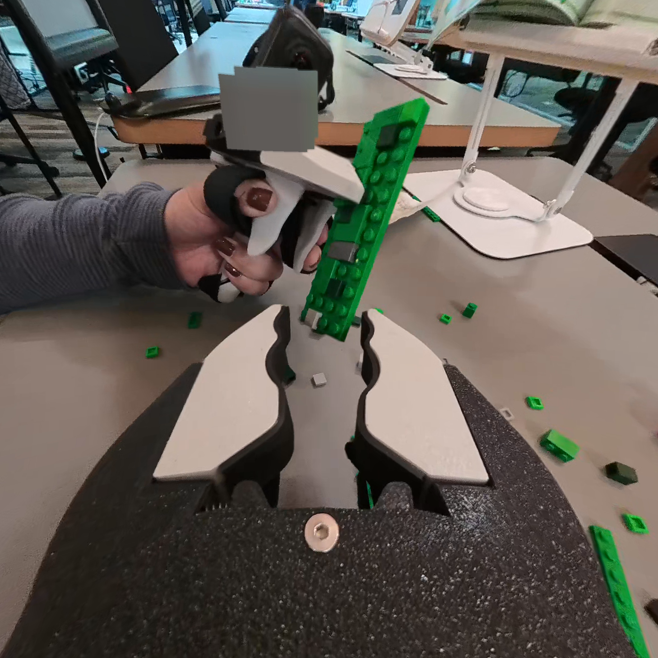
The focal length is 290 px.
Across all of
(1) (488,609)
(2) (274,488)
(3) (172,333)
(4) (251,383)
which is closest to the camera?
(1) (488,609)

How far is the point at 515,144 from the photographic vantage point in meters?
0.538

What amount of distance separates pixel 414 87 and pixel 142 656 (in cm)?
95.6

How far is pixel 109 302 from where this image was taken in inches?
9.48

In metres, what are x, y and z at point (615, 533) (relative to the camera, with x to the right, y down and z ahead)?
(0.151, 0.108, 0.154)

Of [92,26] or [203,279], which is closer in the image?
[203,279]

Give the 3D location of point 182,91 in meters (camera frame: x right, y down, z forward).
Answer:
(-0.234, -0.378, 0.462)

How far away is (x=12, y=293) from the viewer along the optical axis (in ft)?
0.711

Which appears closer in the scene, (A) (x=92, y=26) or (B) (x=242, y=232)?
(B) (x=242, y=232)

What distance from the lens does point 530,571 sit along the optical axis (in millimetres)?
48

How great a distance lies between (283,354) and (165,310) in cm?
18.4

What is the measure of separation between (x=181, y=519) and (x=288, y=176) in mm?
135

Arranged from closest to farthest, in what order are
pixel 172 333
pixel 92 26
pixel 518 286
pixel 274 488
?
pixel 274 488 < pixel 172 333 < pixel 518 286 < pixel 92 26

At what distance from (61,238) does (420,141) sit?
1.722 ft

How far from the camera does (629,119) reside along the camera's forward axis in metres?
1.676

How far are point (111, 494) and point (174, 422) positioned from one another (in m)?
0.019

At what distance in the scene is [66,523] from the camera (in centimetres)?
5.2

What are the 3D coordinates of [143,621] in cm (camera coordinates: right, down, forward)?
(-2.6, 4.0, 3.9)

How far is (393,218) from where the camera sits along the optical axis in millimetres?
340

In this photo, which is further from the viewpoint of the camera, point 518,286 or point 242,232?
point 518,286

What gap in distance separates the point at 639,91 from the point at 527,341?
206.3 centimetres

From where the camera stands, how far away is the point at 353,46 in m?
1.238

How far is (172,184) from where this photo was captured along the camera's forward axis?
39.5 cm
